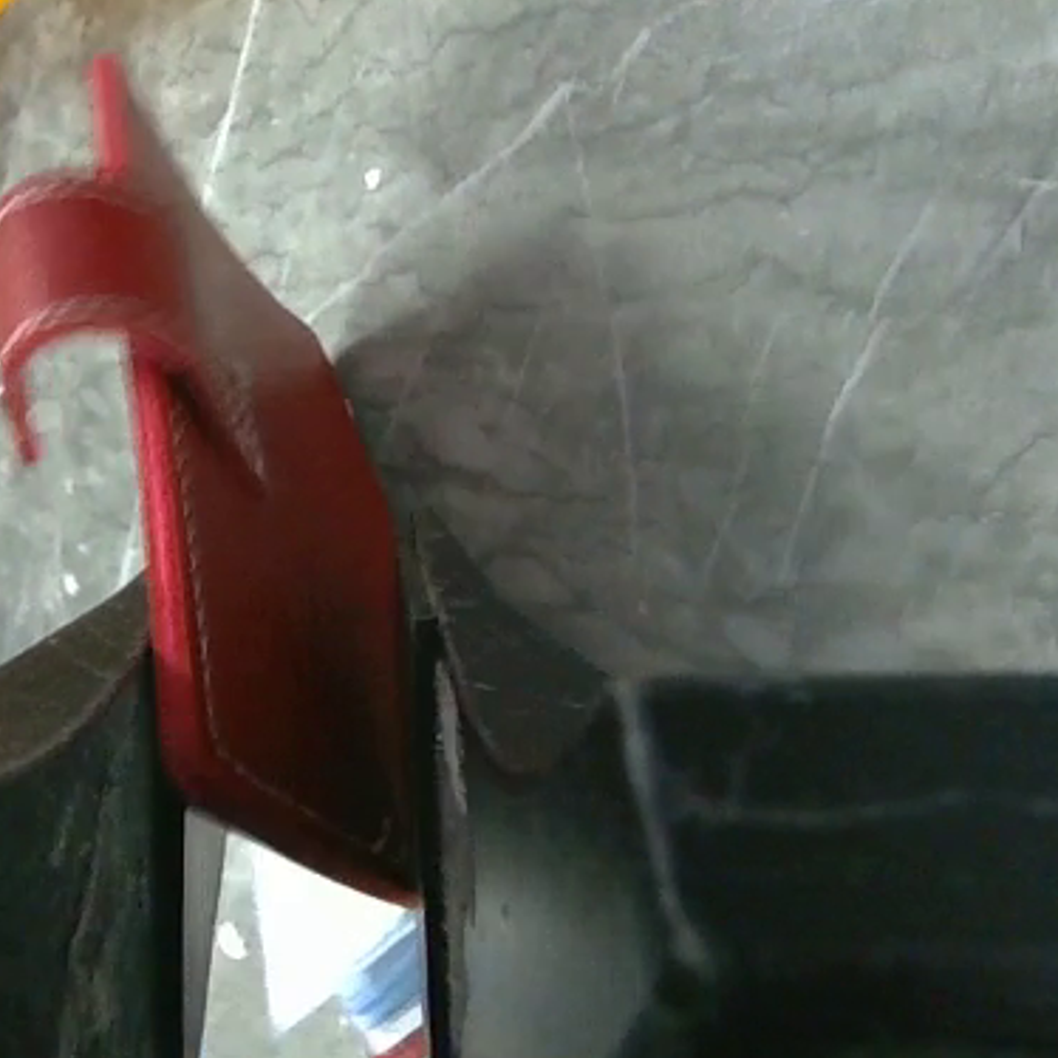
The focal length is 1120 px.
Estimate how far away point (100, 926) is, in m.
0.07
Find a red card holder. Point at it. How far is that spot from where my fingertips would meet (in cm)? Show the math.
Where the fingertips would meet: at (340, 516), depth ≈ 14.9 cm
Red card holder: at (281, 683), depth ≈ 11.5 cm
Ahead = object depth - fingertip depth = 11.5 - 14.9 = -3.4 cm
Right of the fingertips ≈ -0.5 cm
Down from the fingertips ≈ 1.3 cm
Total distance = sqrt(ahead^2 + right^2 + down^2) = sqrt((-3.4)^2 + (-0.5)^2 + 1.3^2) = 3.7 cm
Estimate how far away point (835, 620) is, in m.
0.14
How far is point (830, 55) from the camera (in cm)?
13.1
